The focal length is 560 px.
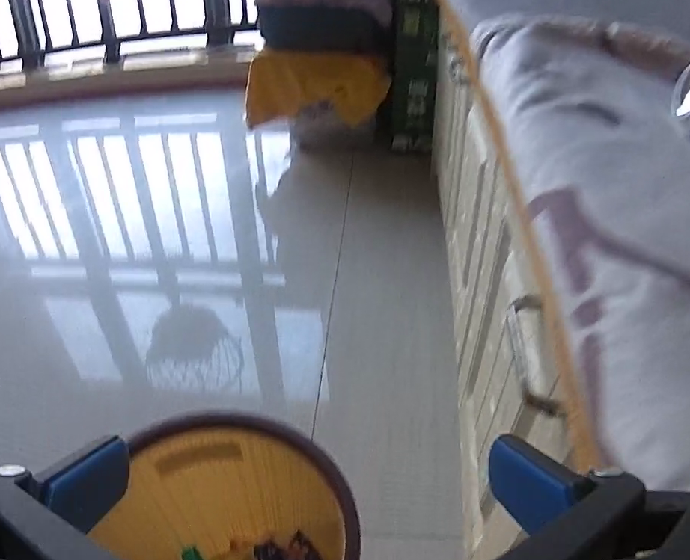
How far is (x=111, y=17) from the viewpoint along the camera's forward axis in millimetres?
1762

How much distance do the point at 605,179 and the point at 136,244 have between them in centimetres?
105.6

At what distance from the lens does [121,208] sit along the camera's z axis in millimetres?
1248

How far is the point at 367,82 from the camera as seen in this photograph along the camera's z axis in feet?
4.084

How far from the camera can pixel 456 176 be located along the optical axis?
0.891m

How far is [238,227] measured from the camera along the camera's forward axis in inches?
46.31

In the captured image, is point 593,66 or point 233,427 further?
point 233,427

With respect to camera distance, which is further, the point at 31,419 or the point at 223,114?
the point at 223,114

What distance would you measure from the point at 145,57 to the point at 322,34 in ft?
3.180

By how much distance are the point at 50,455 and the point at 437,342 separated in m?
0.640

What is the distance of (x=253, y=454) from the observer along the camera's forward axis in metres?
0.505

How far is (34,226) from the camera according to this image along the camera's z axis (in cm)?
120.8

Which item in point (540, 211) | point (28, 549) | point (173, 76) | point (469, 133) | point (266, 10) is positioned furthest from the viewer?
point (173, 76)

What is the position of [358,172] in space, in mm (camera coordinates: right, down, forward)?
(33, -264, 1348)

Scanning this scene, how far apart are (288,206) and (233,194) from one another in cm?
14.8

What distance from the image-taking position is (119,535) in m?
0.448

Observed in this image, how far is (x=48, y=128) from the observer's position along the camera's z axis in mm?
1678

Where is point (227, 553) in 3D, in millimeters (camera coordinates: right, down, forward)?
(-137, 324, 593)

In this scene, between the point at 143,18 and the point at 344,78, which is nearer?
the point at 344,78

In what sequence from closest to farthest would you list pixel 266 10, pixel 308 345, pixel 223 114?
pixel 308 345 → pixel 266 10 → pixel 223 114

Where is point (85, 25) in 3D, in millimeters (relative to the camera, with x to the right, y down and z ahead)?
(-965, -980, 1786)

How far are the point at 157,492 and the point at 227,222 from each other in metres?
0.774

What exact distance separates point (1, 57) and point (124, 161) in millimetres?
1094
